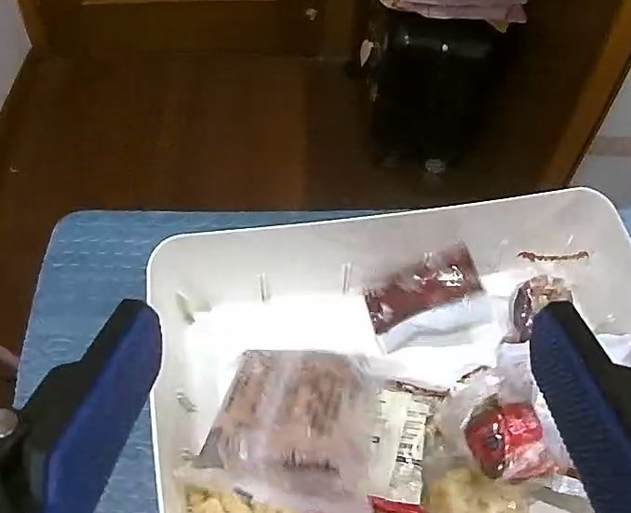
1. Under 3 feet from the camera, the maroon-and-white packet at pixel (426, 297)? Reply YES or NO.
YES
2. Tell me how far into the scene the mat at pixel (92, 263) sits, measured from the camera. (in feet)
1.4 feet
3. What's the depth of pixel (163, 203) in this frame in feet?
4.2 feet
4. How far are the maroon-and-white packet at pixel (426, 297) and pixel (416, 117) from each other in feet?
2.8 feet
